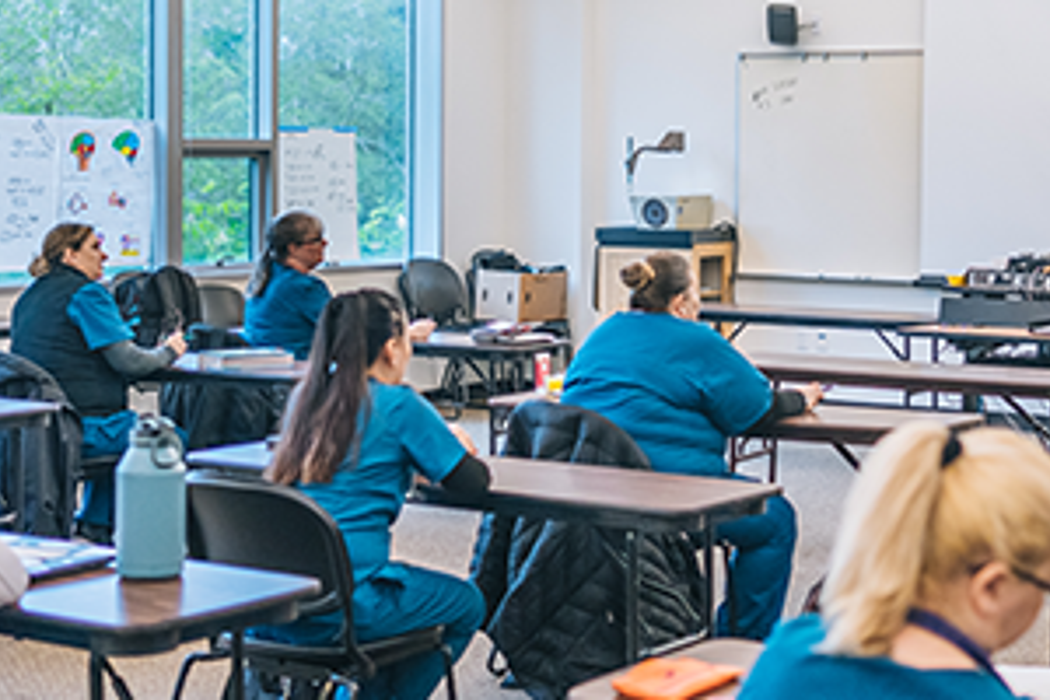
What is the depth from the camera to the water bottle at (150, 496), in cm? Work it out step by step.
Edge pixels: (150, 413), (150, 580)
Real span across the view ~ 23.5 cm
Span in pixels = 580 - 413 = 167 px
Focal length ~ 2130 px
Depth = focal length * real span / span in pixels = 2130 * 23.5 / 167 = 299.7 cm
